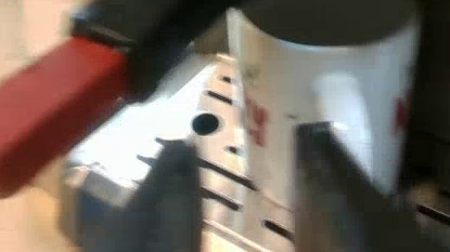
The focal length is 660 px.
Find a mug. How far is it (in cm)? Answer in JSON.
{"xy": [323, 43], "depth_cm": 26.1}
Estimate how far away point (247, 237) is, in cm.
30.4
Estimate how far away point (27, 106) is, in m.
0.161
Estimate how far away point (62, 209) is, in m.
0.355
